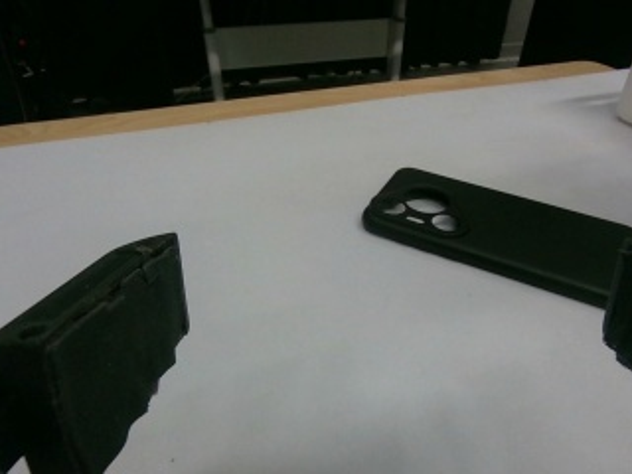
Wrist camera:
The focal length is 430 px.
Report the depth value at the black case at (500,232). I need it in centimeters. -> 25 centimeters or so.
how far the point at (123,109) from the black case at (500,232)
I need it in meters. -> Around 1.80 meters, point to point.
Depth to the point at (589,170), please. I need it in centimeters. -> About 33 centimeters.
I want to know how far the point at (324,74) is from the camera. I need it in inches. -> Depth: 85 inches.
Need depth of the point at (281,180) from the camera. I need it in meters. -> The depth is 0.31 meters.
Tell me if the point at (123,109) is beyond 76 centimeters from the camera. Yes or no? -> Yes
